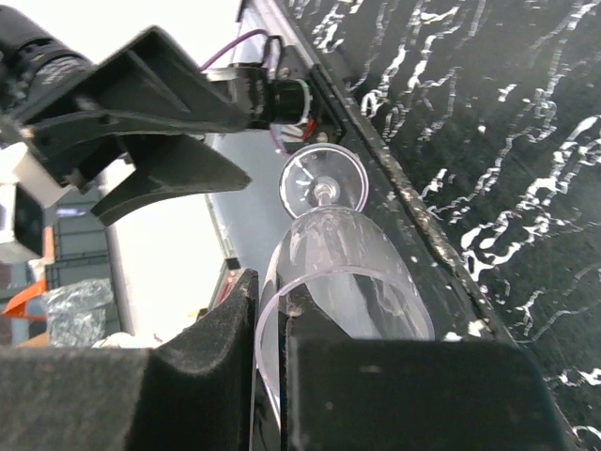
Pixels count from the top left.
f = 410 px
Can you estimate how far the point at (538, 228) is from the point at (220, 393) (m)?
0.335
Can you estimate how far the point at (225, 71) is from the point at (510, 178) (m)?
0.352
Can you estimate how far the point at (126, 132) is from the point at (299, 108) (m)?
0.366
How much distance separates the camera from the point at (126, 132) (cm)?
23.0
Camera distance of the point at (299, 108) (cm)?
56.5
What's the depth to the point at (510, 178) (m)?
0.336
